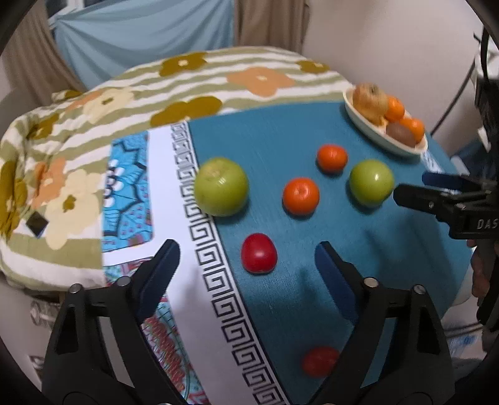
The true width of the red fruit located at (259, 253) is 2.9 centimeters.
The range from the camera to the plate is 23.5 centimeters.
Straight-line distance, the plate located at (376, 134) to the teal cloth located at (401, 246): 16.7 centimeters.
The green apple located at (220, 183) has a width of 4.7 centimeters.
